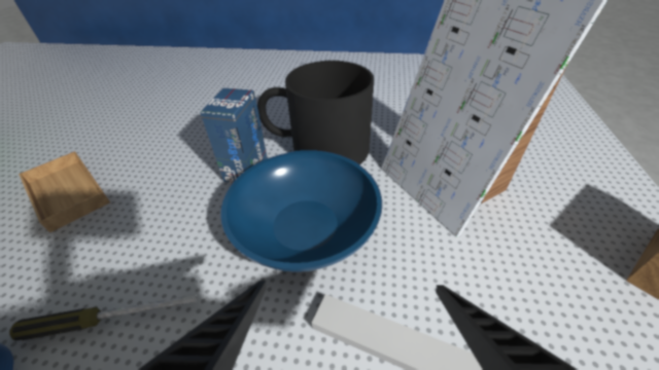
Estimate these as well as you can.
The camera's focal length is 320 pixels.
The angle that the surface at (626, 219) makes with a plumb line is 90°.
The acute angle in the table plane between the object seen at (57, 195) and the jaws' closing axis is 44°.
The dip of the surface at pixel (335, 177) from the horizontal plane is 43°.
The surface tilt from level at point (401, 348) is 0°.
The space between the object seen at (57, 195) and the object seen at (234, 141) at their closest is 11.6 cm.
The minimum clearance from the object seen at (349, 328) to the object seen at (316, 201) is 2.0 cm.
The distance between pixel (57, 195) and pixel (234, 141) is 20.8 cm.
